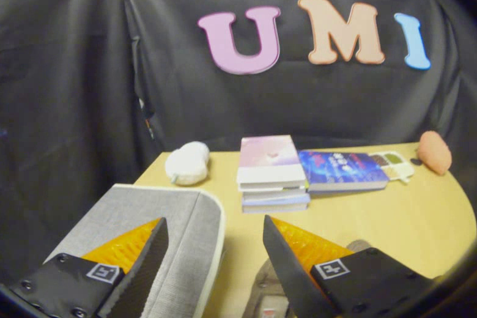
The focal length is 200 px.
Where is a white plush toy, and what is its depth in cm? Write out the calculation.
Pixel: (186, 162)
Edge pixels: (166, 163), (207, 163)
Apparent size = 207 - 166 = 41 px
Real size ≈ 13.6 cm
Distance from the camera = focal length × real size / apparent size = 200 × 13.6 / 41 = 66.3 cm
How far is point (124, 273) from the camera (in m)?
0.067
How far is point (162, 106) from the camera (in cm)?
94.6
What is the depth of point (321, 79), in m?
0.724
